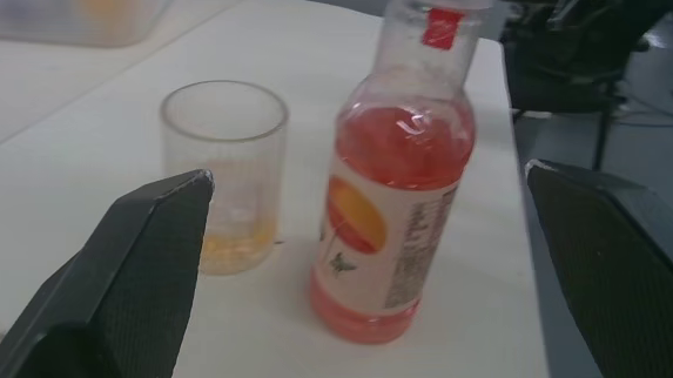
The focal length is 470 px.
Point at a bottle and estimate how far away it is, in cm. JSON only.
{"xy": [405, 126], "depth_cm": 19.2}
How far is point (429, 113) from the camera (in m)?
0.190
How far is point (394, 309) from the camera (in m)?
0.233
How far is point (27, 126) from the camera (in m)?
0.370
